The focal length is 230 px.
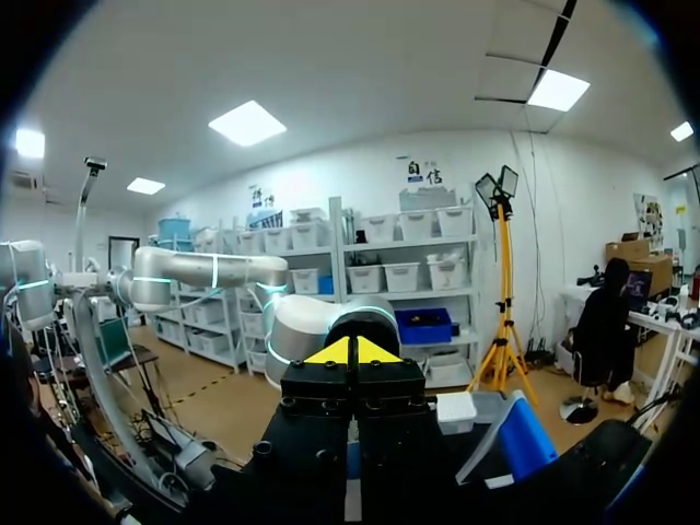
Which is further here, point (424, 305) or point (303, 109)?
point (424, 305)

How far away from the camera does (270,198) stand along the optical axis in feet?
9.03

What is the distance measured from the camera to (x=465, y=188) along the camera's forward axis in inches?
84.19

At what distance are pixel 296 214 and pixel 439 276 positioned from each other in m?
1.38

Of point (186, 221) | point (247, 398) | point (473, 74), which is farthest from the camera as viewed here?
point (186, 221)

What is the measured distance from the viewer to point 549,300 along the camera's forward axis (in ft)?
5.95

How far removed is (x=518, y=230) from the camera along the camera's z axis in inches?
76.76

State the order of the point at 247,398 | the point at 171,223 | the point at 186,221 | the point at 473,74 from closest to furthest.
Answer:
1. the point at 473,74
2. the point at 247,398
3. the point at 171,223
4. the point at 186,221

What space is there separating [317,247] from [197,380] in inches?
82.62

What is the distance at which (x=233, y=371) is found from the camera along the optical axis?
225.7 cm

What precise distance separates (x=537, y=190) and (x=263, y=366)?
11.680 feet

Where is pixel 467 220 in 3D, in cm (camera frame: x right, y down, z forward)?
(90.5, -28.0, 168.3)

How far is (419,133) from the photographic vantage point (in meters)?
2.26

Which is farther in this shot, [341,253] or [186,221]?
[186,221]

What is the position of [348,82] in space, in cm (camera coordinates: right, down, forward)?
(-5.1, -138.4, 147.5)

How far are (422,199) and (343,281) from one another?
116.4 cm

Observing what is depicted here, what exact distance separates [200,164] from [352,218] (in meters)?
2.22

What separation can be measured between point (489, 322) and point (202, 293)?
3310 millimetres

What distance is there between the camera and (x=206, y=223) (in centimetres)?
308.9

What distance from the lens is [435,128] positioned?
218.4 centimetres

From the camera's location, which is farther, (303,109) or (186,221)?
(186,221)

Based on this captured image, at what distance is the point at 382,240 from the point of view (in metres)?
1.92

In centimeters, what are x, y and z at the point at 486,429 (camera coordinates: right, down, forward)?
(35.2, 46.6, 40.9)
